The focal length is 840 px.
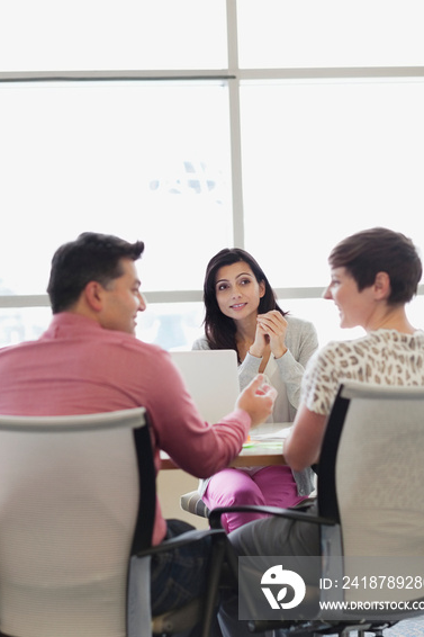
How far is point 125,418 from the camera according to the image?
4.79 feet

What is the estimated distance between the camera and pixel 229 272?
10.4 feet

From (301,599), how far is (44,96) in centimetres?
315

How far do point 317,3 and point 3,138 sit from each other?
176cm

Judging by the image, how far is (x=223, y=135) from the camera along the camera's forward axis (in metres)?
4.32

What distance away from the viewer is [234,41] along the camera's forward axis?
13.9ft

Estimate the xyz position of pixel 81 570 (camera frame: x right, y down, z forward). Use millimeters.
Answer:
(-239, 459, 1553)

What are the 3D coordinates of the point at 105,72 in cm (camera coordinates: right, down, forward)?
(-53, -123, 417)

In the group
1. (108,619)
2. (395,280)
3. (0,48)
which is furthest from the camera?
(0,48)

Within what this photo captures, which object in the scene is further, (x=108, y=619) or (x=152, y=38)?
(x=152, y=38)

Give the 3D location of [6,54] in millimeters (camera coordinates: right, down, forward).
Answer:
(-1035, -1326, 4183)

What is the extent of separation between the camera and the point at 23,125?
423 centimetres

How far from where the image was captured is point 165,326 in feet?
14.2

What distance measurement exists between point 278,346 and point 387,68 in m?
2.05

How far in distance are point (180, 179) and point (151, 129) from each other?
0.29 metres

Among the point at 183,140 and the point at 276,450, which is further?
the point at 183,140

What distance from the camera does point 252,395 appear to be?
2.05m

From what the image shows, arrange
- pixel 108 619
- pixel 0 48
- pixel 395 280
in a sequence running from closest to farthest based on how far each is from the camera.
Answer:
pixel 108 619 → pixel 395 280 → pixel 0 48

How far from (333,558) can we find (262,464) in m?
0.32

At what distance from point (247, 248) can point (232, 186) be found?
326mm

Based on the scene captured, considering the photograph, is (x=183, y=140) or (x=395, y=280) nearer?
(x=395, y=280)

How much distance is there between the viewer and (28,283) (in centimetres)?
424

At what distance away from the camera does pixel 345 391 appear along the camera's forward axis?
5.28 feet
